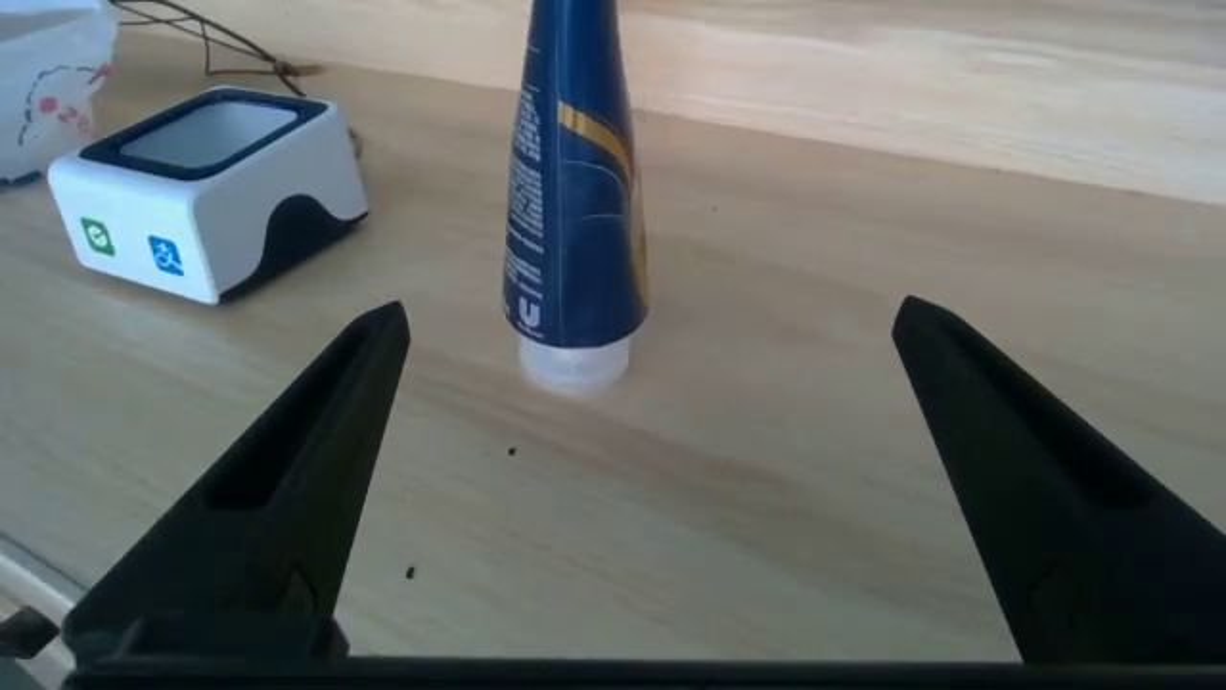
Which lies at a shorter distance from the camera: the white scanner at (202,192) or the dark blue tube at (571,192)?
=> the dark blue tube
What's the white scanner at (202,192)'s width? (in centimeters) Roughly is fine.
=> 15 cm
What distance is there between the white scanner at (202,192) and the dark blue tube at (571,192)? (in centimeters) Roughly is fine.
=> 19 cm
